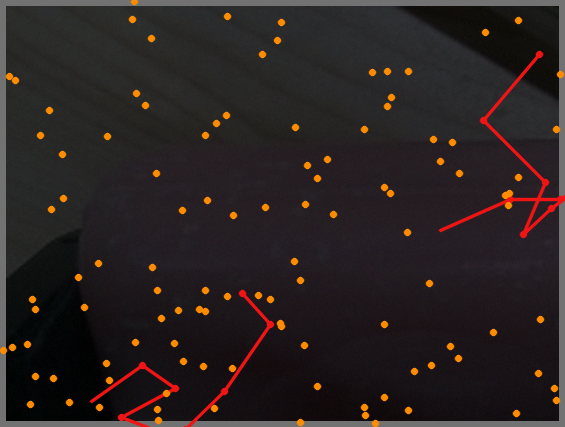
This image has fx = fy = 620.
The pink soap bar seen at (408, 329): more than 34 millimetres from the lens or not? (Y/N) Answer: Y
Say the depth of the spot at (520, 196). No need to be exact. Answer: ~62 millimetres
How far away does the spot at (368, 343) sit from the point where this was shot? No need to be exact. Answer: ~63 millimetres
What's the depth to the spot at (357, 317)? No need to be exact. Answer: ~61 millimetres
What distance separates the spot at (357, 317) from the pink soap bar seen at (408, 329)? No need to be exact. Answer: ~5 millimetres
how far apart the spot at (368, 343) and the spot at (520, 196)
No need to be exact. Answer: ~22 millimetres
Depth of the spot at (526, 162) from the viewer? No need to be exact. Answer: ~66 millimetres
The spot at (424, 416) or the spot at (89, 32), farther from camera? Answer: the spot at (89, 32)
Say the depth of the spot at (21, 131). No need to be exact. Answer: ~147 millimetres
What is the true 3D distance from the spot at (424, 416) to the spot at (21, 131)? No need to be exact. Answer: ~116 millimetres
